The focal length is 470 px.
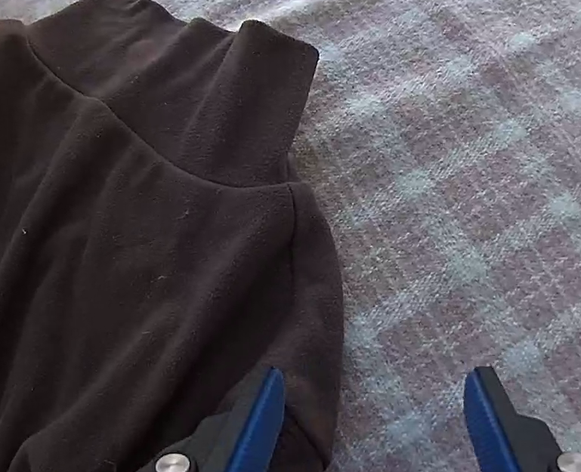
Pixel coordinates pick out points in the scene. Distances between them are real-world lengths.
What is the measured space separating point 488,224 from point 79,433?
0.579 feet

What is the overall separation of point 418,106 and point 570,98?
77 millimetres

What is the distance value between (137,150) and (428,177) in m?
0.12

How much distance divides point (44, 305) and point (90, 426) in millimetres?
55

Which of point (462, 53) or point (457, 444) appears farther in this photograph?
point (462, 53)

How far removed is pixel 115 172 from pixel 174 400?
93 millimetres

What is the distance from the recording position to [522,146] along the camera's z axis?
18.2 cm

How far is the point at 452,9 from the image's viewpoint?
0.707ft

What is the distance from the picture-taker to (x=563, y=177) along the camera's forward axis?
174 millimetres

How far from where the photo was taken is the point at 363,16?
8.73 inches

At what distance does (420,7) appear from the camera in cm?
21.9

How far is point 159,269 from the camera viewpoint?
16.6 centimetres

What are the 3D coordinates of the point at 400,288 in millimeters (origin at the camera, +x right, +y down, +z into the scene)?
(41, 20, 170)

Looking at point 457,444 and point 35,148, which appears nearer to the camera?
point 457,444

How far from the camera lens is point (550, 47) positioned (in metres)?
0.20

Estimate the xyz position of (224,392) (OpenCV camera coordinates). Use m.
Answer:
(-0.025, 0.055, 0.159)

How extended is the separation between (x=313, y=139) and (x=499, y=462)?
154 millimetres

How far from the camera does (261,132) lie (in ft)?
0.60

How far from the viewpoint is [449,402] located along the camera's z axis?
0.15m

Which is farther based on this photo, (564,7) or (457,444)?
(564,7)

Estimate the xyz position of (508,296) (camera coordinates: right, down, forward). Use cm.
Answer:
(8.2, 2.3, 16.2)
